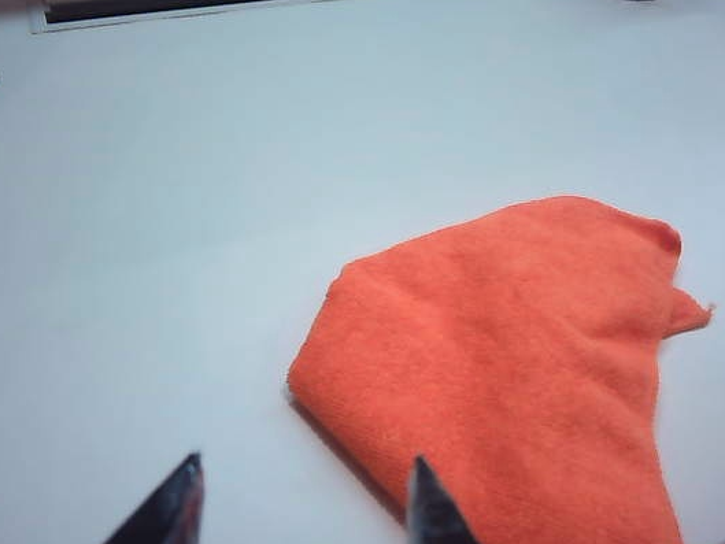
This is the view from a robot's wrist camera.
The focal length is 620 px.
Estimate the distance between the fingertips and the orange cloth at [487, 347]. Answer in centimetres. 17.5 cm.
